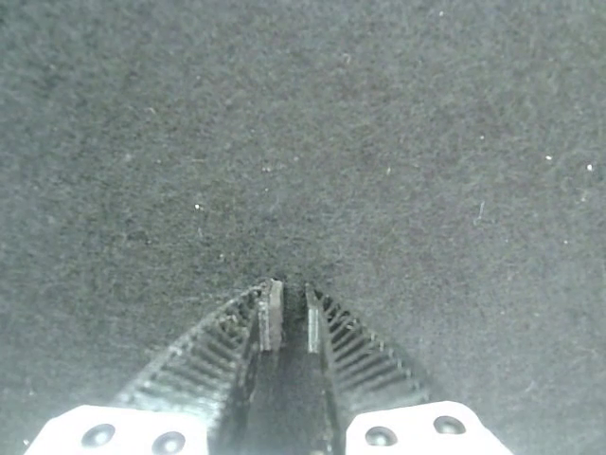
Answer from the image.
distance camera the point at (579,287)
About 0.15 meters.
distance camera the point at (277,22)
About 0.15 meters.
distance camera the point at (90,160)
About 0.15 meters.
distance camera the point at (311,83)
About 0.15 meters.
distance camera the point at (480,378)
About 0.16 meters.
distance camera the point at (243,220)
About 0.16 meters.
